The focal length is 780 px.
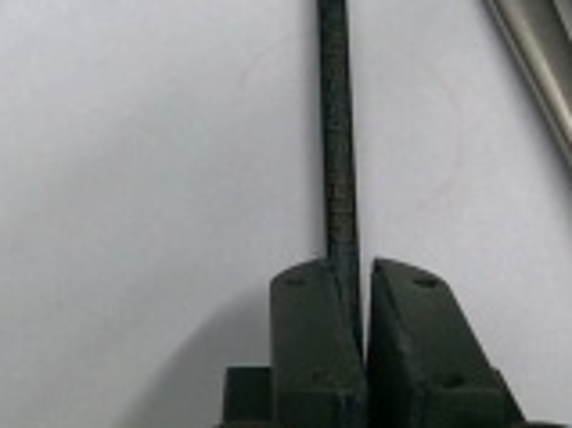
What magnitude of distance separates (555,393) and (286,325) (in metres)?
0.051

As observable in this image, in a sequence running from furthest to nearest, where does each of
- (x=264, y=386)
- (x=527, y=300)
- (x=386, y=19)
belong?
(x=386, y=19)
(x=527, y=300)
(x=264, y=386)

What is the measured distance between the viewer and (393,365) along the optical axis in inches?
3.24

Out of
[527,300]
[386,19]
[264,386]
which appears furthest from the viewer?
[386,19]

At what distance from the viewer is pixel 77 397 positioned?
108 millimetres

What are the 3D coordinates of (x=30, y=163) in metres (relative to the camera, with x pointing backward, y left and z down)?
(-0.125, 0.040, -0.008)

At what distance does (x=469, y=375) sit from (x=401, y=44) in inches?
3.17

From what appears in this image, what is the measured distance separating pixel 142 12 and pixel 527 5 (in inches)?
2.66

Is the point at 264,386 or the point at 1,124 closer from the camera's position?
the point at 264,386

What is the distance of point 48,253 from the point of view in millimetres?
118

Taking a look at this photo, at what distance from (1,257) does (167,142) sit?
32 mm

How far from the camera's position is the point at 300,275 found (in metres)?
0.098

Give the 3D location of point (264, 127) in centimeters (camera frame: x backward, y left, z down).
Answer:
(-13.1, 0.4, -1.4)

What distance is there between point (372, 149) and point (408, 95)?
0.013m

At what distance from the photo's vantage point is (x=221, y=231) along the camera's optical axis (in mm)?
122

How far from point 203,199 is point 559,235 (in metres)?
0.057

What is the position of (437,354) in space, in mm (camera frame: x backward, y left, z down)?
(-78, -15, 14)

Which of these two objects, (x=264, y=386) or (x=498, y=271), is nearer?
(x=264, y=386)

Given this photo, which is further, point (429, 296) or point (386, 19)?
point (386, 19)

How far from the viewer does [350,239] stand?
0.121 m

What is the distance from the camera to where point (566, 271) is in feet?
0.402

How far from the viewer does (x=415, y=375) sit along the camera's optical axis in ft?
0.245

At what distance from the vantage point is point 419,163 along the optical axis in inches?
5.11
